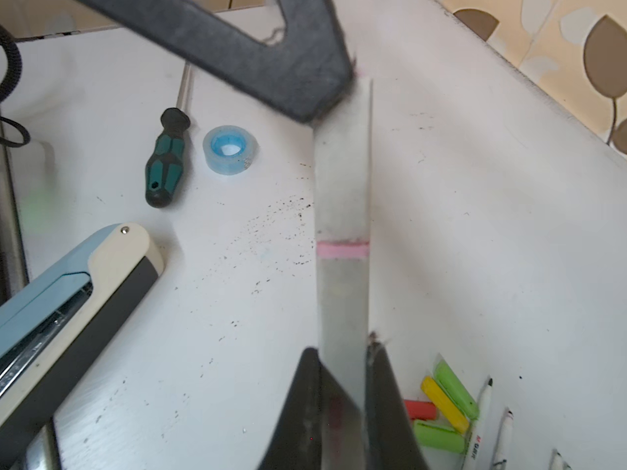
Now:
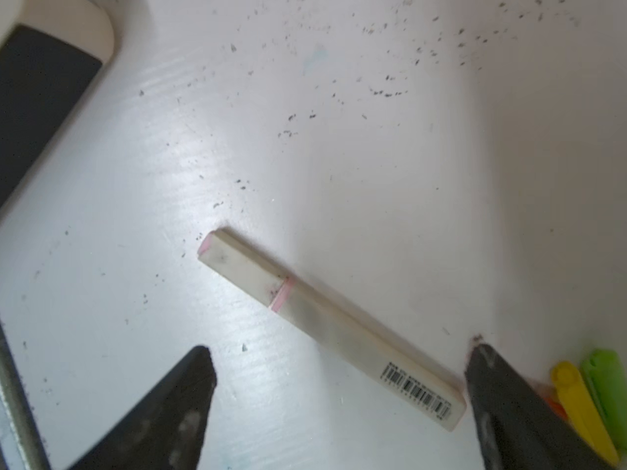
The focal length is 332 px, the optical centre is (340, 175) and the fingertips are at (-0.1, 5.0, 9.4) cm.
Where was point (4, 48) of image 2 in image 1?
[135, 268]
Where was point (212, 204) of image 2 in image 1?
[218, 339]
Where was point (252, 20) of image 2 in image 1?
[233, 244]
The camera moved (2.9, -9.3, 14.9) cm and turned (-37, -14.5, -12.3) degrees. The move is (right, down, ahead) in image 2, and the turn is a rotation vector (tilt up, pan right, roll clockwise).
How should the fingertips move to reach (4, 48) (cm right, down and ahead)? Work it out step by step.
Match in image 1: (135, 268)
Lens distortion: small
With the camera's turn undone = (135, 268) rotated by (37, 14.5, 12.3) degrees = (238, 11)
Disparity in x = 238 - 4 = 234 px
Pixels from centre = 238 - 340 = -102 px
Depth = (focal length · move right - pixels from centre · move ahead) / disparity = (332 · 2.9 - (-102) · 14.9) / 234 = (962.8 - (-1519.8)) / 234 = 2482.6 / 234 = 10.6 cm
Right of the camera ≈ -10.8 cm
Down from the camera ≈ -3.8 cm
From the fingertips = (right, down, depth) - fingertips = (-10.8, -3.8, 10.6) - (-0.1, 5.0, 9.4) = (-10.7, -8.8, 1.2) cm
Is that point where the fingertips would close? no
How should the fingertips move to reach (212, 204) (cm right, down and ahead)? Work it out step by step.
Match in image 1: (218, 339)
Lens distortion: small, but non-square pixels can throw off triangulation
Depth ≈ 14.8 cm
Right of the camera = (x - centre x) · depth / focal length = (212 - 340) · 14.8 / 332 = -5.7 cm
Down from the camera = (y - centre y) · depth / focal length = (204 - 175) · 14.8 / 332 = 1.3 cm
From the fingertips = (right, down, depth) - fingertips = (-5.7, 1.3, 14.8) - (-0.1, 5.0, 9.4) = (-5.6, -3.7, 5.4) cm
Is that point where the fingertips would close? no
